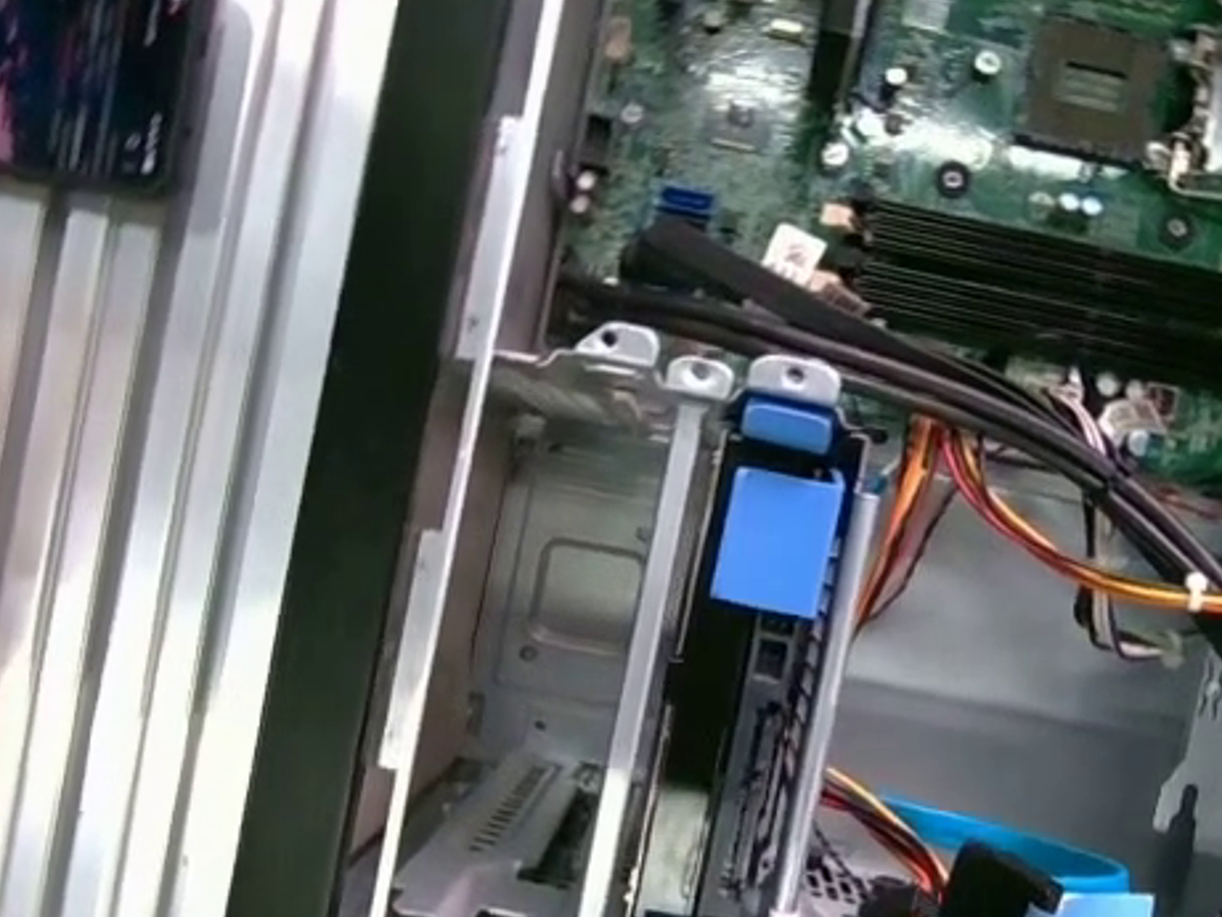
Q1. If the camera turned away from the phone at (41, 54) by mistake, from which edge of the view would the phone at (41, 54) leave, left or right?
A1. Left

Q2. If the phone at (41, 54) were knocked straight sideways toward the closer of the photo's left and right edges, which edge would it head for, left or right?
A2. Left

